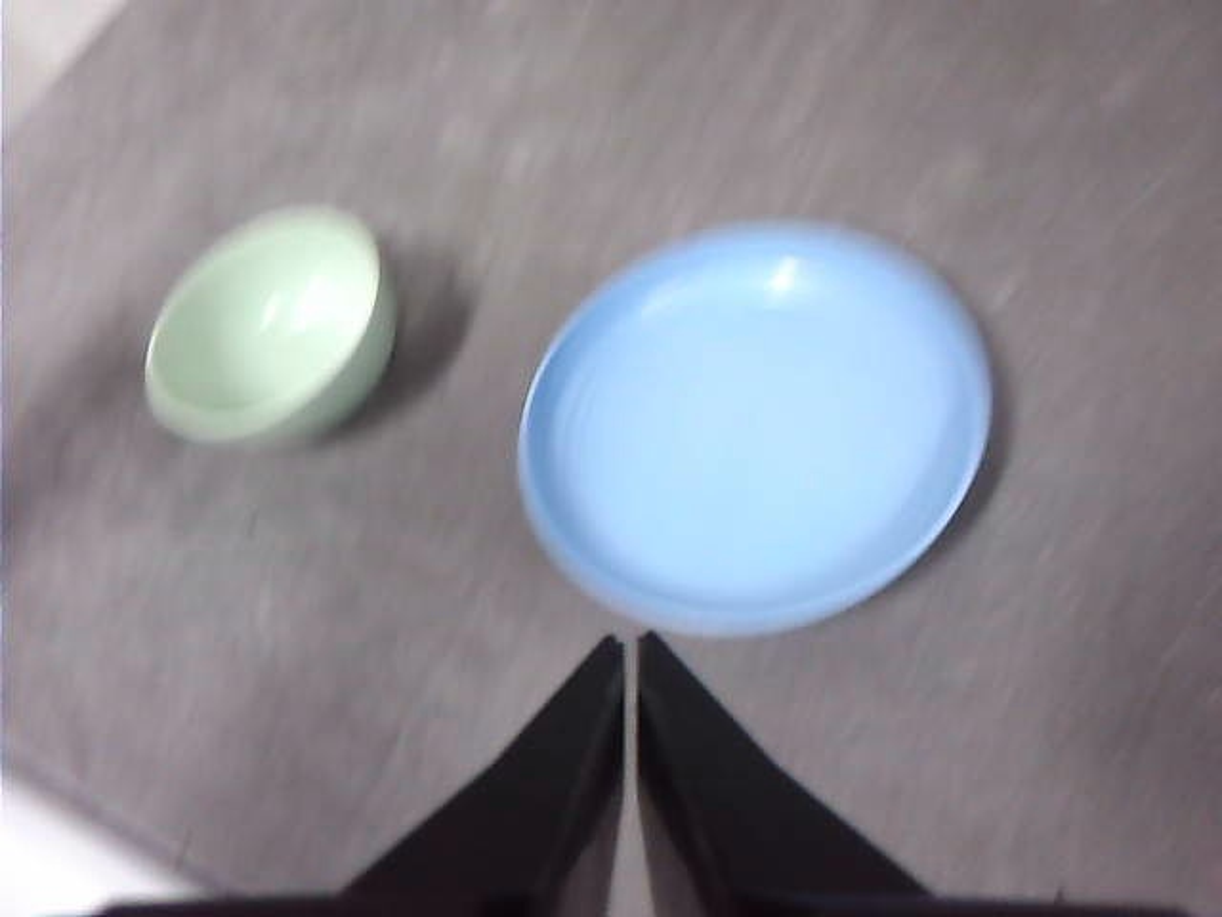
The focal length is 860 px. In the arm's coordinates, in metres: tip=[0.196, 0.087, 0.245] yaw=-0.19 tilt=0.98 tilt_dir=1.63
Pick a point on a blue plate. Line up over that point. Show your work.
Blue plate: pixel (753, 434)
Spot straight below the gripper: (838, 870)
Gap right in the picture: about -0.015 m
Gap up in the picture: about 0.178 m
Picture right, in the arm's axes = (cos(yaw), sin(yaw)) = (cos(-0.19), sin(-0.19)) = (0.982, -0.189)
Picture up, in the arm's axes = (-sin(yaw), cos(yaw)) = (0.189, 0.982)
Move = gap right * picture right + gap up * picture up = -0.015 * (0.982, -0.189) + 0.178 * (0.189, 0.982) = (0.019, 0.178) m
New position = tip + move = (0.196, 0.087) + (0.019, 0.178) = (0.215, 0.265) m
Length of the move = sqrt(0.019^2 + 0.178^2) = 0.179 m
Lined up already (within 0.02 m)? 0.179 >= 0.02, so no
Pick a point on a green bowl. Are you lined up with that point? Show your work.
Green bowl: pixel (273, 333)
Spot straight below the gripper: (838, 870)
Gap right in the picture: about -0.286 m
Gap up in the picture: about 0.288 m
Picture right, in the arm's axes = (cos(yaw), sin(yaw)) = (cos(-0.19), sin(-0.19)) = (0.982, -0.189)
Picture up, in the arm's axes = (-sin(yaw), cos(yaw)) = (0.189, 0.982)
Move = gap right * picture right + gap up * picture up = -0.286 * (0.982, -0.189) + 0.288 * (0.189, 0.982) = (-0.226, 0.337) m
New position = tip + move = (0.196, 0.087) + (-0.226, 0.337) = (-0.030, 0.424) m
Length of the move = sqrt((-0.226)^2 + 0.337^2) = 0.406 m
Lined up (within 0.02 m)? 0.406 >= 0.02, so no
